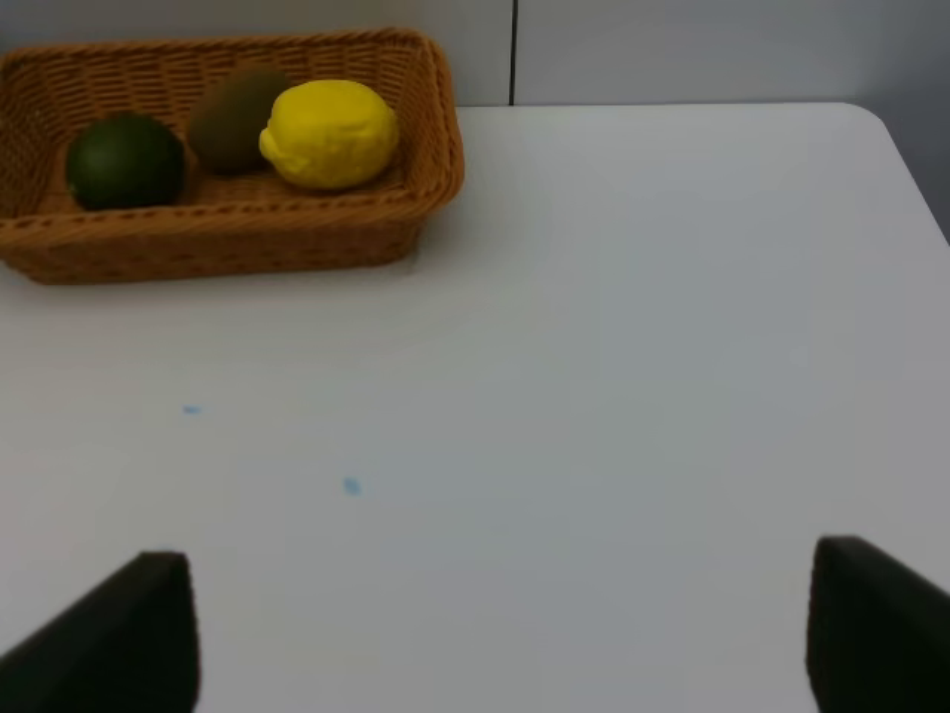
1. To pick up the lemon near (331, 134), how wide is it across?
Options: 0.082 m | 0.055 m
0.082 m
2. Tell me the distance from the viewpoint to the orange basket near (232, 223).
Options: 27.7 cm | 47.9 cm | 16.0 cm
47.9 cm
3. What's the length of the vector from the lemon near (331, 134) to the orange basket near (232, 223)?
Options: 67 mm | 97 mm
97 mm
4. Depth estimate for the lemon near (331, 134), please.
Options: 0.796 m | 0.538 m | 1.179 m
0.538 m
